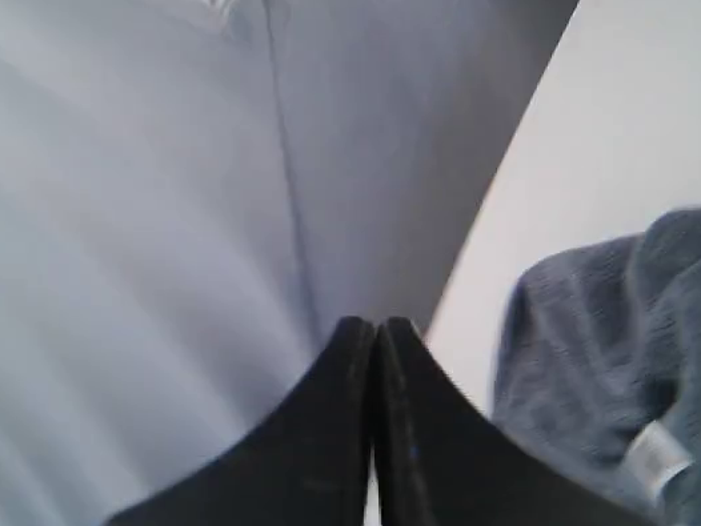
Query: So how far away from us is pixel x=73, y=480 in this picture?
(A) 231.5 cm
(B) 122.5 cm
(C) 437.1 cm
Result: (B)
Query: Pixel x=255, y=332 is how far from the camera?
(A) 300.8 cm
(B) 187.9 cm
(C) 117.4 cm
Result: (C)
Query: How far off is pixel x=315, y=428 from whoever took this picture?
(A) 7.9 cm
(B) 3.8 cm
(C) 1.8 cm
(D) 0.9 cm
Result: (A)
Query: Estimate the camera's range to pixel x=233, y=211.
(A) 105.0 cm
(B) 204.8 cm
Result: (A)
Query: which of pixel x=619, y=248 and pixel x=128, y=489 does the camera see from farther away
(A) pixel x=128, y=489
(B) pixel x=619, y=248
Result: (A)
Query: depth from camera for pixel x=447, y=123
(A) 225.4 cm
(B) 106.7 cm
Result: (B)
